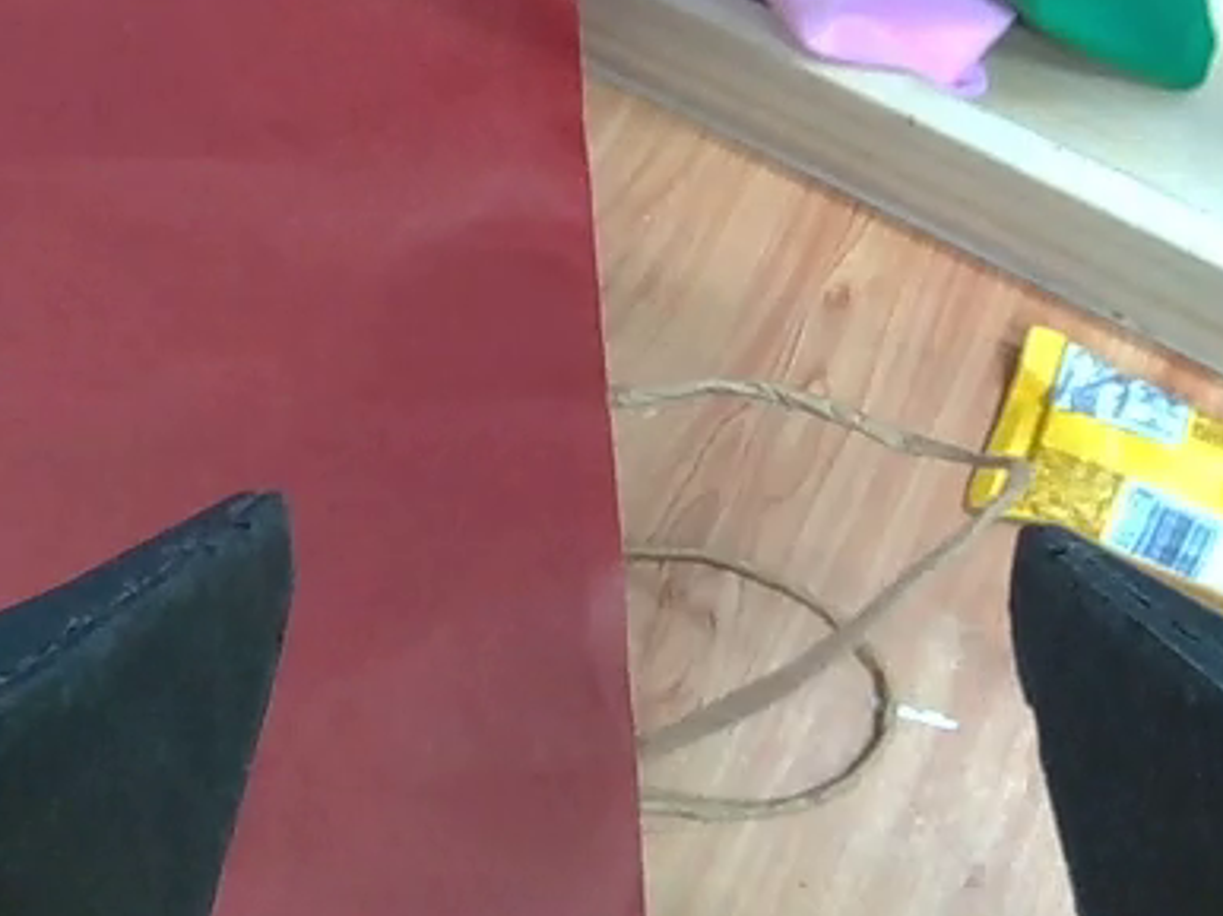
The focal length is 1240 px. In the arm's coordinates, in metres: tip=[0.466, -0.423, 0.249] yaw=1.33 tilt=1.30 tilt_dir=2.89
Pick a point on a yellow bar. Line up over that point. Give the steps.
Yellow bar: pixel (1202, 511)
Spot straight below the gripper: (628, 665)
Gap right in the picture ~ 0.174 m
Gap up in the picture ~ 0.076 m
Picture right, in the arm's axes = (cos(yaw), sin(yaw)) = (cos(1.33), sin(1.33)) = (0.238, 0.971)
Picture up, in the arm's axes = (-sin(yaw), cos(yaw)) = (-0.971, 0.238)
Move = gap right * picture right + gap up * picture up = 0.174 * (0.238, 0.971) + 0.076 * (-0.971, 0.238) = (-0.032, 0.187) m
Target = tip + move = (0.466, -0.423) + (-0.032, 0.187) = (0.434, -0.236) m
Distance to move = sqrt((-0.032)**2 + 0.187**2) = 0.190 m
Lined up before moving (within 0.02 m)? 0.190 >= 0.02, so no
